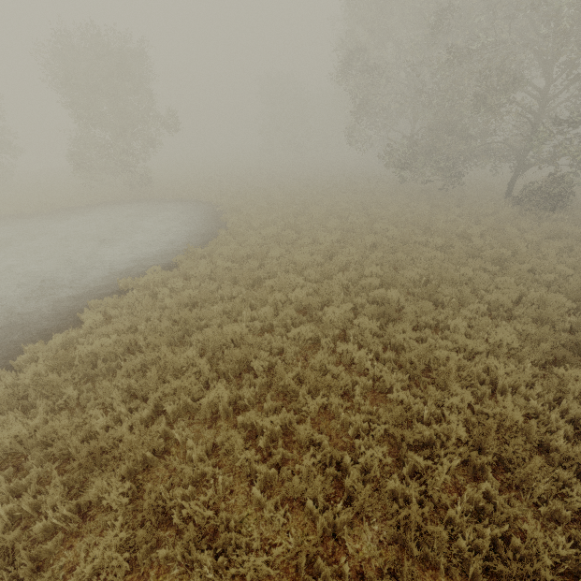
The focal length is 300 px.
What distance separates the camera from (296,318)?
8713mm

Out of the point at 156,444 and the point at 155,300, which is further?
the point at 155,300

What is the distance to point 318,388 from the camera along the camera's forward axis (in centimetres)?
589

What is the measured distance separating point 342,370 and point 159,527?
13.2ft

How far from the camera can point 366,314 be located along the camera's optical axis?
26.8 feet

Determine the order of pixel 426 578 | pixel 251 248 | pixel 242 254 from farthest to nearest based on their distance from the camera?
pixel 251 248 → pixel 242 254 → pixel 426 578

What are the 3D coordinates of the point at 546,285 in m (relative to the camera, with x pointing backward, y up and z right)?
(-10.19, 0.16, 8.72)

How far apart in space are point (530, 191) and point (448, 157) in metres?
5.54

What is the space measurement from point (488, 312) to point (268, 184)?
2290 centimetres

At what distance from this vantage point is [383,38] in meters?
22.3

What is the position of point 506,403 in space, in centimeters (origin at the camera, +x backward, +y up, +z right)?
(-524, -197, 376)

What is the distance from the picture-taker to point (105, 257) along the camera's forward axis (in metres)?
13.4

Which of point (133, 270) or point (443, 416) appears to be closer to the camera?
point (443, 416)

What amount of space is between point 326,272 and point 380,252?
3.19 m

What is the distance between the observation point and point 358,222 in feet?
52.4

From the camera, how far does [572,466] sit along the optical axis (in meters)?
4.76

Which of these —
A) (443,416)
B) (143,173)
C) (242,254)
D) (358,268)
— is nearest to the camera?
(443,416)

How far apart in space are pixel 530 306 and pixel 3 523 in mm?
12166

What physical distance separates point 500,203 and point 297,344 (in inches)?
733

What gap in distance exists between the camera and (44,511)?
414 cm

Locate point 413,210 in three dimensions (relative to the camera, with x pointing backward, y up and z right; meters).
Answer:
(-18.82, 5.02, 7.72)

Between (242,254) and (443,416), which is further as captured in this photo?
(242,254)

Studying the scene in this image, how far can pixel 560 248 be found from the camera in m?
12.7
